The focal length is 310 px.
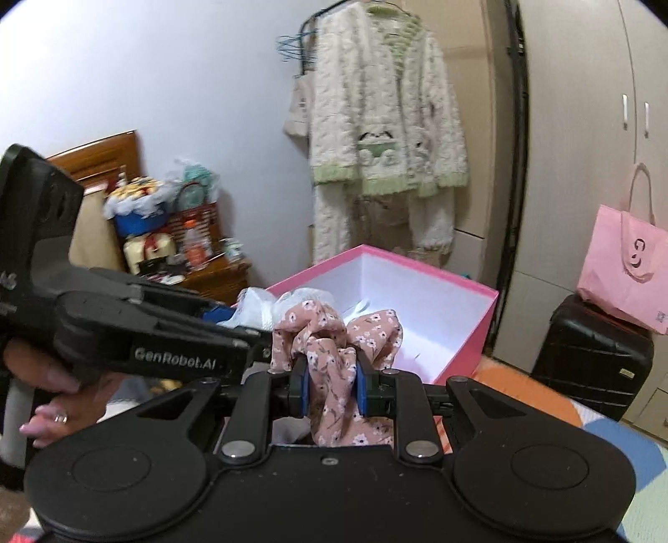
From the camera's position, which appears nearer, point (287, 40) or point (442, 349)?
point (442, 349)

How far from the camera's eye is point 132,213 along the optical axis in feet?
2.88

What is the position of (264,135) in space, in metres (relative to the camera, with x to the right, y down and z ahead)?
(-0.283, -0.687, 1.241)

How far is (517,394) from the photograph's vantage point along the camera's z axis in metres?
0.30

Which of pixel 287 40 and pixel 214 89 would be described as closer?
pixel 287 40

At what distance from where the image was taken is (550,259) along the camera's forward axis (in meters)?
0.78

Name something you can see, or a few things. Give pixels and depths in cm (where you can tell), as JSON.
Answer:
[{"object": "pink box", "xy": [468, 330]}, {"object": "pink floral cloth", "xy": [334, 347], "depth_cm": 12.3}]

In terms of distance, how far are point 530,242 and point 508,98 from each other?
55.8 centimetres

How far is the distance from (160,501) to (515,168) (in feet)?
2.66

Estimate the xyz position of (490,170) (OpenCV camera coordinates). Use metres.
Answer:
(0.573, -0.423, 0.938)

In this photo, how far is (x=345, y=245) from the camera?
38.45 inches

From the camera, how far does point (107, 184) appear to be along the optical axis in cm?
89.7

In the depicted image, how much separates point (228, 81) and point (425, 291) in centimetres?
122.8

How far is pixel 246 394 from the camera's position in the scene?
81mm

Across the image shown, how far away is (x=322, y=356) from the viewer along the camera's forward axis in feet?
0.39

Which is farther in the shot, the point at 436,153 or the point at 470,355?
the point at 436,153

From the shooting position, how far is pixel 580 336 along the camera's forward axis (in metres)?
0.59

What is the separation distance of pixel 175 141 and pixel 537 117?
4.254ft
